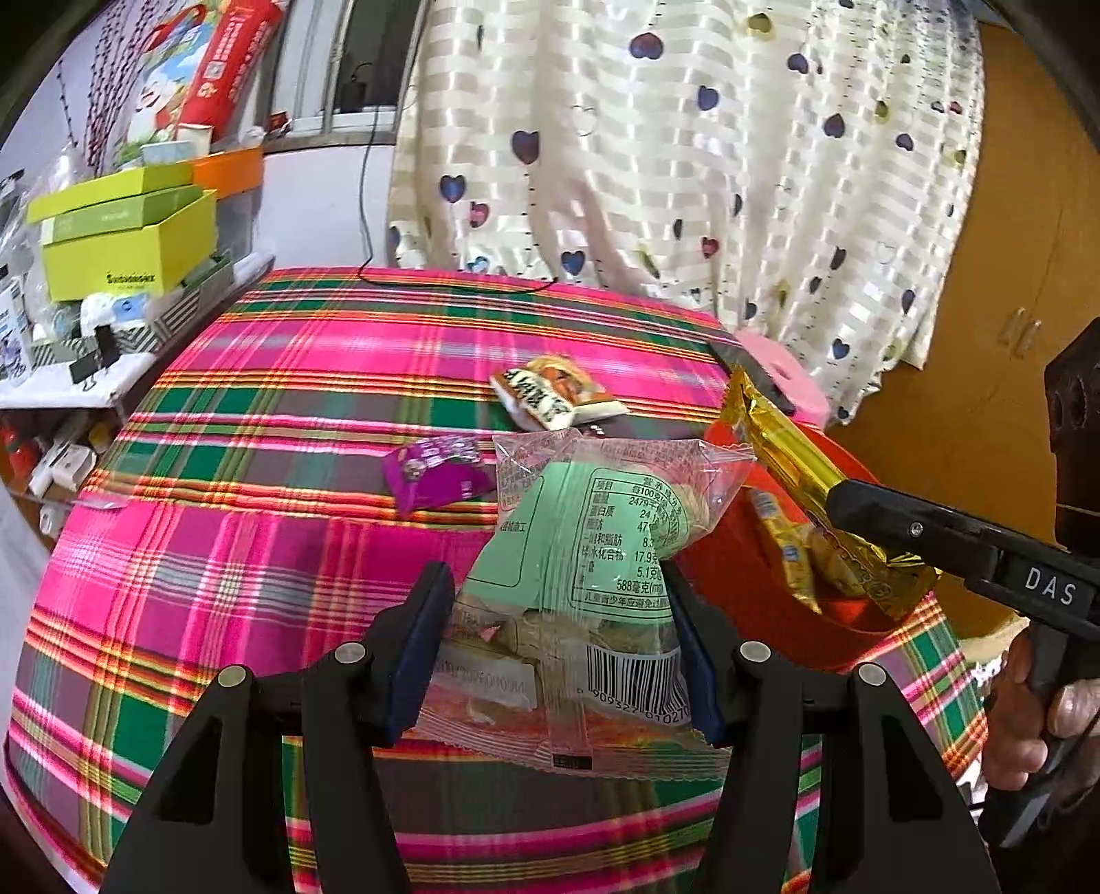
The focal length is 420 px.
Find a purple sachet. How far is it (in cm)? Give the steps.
Position in the image: (430, 473)
Opposite edges: (428, 438), (447, 504)
Span in pixels = sqrt((447 - 428)**2 + (504 - 438)**2) = 69 px
Physical span ~ 4.3 cm
Depth = focal length * physical span / span in pixels = 420 * 4.3 / 69 = 26.2 cm
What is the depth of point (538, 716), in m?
0.090
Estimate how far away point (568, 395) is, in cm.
30.7
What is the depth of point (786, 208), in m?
0.624
